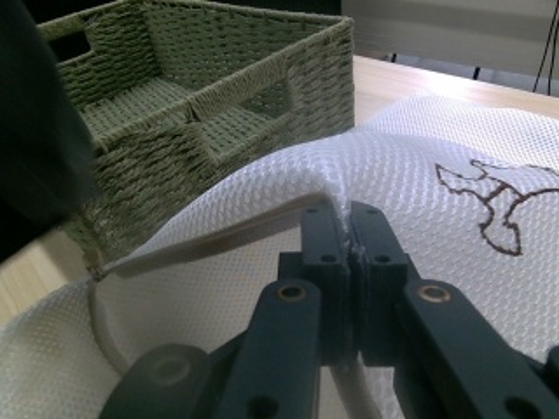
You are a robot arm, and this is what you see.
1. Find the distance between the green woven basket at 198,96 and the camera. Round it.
About 0.25 meters.
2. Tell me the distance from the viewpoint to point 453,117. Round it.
About 0.36 meters.
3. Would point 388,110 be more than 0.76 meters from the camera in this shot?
No.
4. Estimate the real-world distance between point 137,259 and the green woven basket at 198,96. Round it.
About 0.12 meters.
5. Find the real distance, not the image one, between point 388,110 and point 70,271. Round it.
About 0.32 meters.
